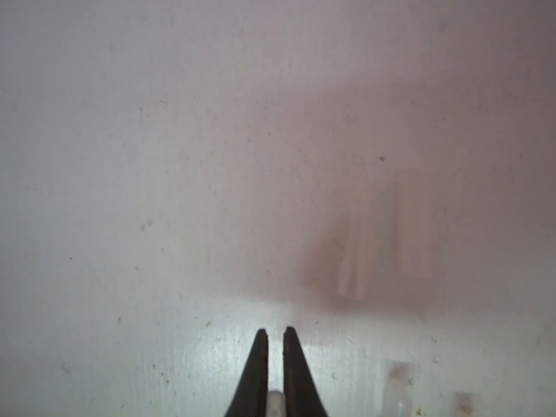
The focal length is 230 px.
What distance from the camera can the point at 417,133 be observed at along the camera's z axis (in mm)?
110

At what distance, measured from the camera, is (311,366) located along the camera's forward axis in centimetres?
12.4

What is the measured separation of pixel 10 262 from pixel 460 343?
268 mm

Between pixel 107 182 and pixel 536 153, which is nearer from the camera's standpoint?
pixel 536 153

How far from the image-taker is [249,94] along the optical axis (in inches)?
4.83

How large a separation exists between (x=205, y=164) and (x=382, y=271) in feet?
0.347

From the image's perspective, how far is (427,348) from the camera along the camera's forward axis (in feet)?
0.373

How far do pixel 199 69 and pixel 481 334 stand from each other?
18.7 centimetres

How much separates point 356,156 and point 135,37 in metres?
0.137

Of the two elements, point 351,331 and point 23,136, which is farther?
point 23,136

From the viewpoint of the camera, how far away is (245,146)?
12.4 cm

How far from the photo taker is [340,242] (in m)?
0.118

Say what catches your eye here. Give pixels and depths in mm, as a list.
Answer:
- protective cap (276, 402): 60 mm

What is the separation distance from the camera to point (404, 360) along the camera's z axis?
11.6 cm

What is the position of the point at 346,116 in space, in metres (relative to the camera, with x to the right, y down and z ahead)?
(0.034, -0.043, 0.115)

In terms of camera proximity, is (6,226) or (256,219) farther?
(6,226)

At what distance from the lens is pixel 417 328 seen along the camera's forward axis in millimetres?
114

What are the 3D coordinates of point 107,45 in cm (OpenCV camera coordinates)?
(-9.8, -8.8, 13.5)
